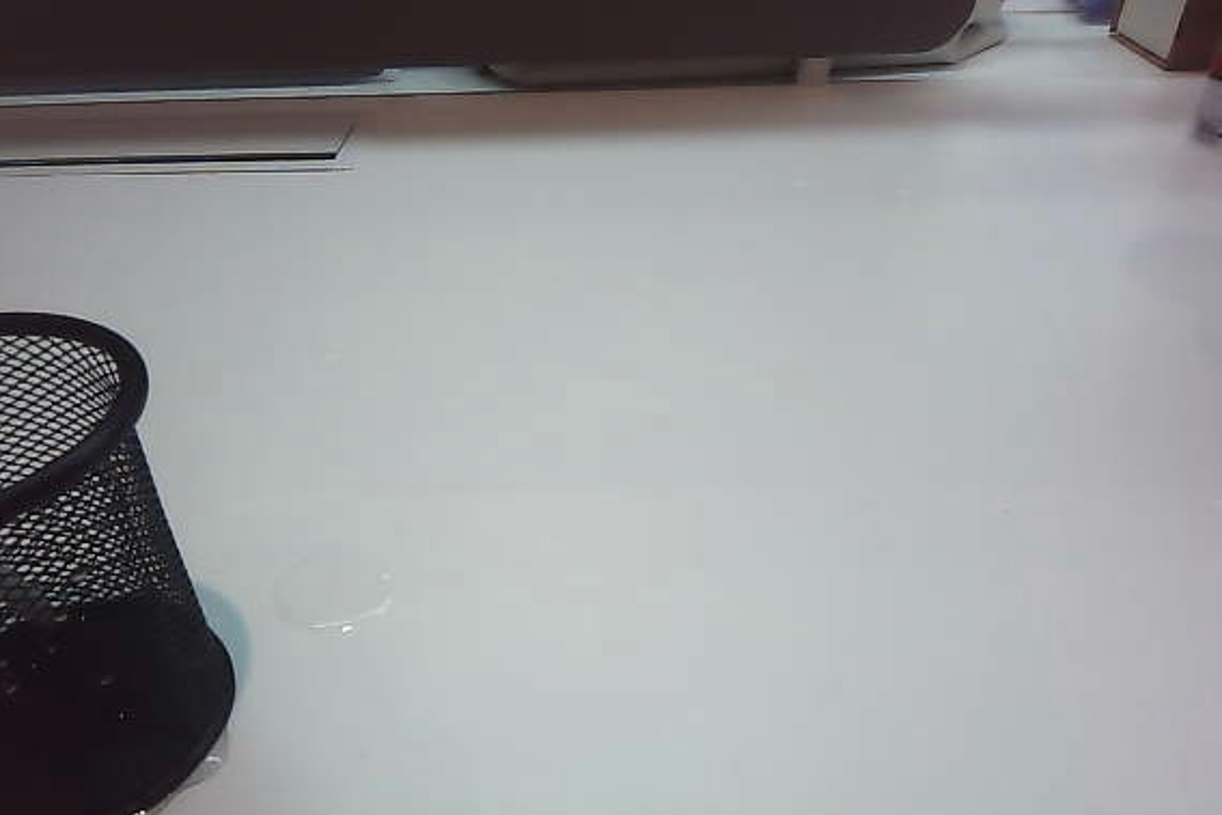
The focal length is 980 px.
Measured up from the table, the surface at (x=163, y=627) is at 3.9 cm.
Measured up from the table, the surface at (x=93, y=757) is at 2.0 cm.
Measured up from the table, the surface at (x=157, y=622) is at 4.2 cm.
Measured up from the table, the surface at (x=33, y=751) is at 2.7 cm.
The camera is 20.5 cm above the table.
